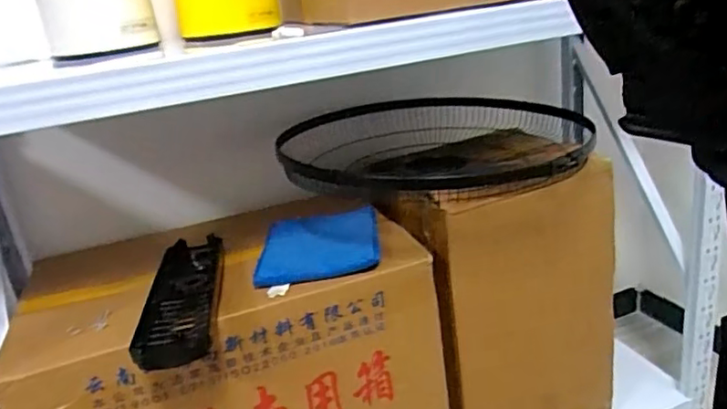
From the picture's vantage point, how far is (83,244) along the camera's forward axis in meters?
1.12

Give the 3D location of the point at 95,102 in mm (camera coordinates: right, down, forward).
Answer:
(-291, -110, 661)

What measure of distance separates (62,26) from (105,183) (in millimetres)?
282

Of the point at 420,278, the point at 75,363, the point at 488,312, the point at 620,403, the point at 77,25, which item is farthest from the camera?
the point at 620,403

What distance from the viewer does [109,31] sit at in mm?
1048

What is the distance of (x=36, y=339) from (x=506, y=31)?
2.398 feet

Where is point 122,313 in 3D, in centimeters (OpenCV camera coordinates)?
(-33.6, 15.3, 84.6)

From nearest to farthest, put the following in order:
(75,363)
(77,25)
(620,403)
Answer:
(75,363) < (77,25) < (620,403)

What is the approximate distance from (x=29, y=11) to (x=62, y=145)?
0.738 ft

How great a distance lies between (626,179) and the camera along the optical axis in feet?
5.02

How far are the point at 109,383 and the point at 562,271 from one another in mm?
663

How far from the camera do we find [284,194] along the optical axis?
1.14 metres

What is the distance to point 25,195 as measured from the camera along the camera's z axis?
1.06 meters

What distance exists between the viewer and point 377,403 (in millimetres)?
896

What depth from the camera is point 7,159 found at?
3.366ft

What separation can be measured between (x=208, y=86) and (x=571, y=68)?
861mm

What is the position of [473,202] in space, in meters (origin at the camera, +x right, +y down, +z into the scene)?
(0.159, -0.003, 0.852)

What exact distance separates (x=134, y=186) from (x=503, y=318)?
0.70 meters

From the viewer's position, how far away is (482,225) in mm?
882

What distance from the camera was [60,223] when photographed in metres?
1.10

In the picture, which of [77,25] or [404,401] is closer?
[404,401]

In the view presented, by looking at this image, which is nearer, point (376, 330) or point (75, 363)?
point (75, 363)

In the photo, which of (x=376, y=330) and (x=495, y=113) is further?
(x=495, y=113)
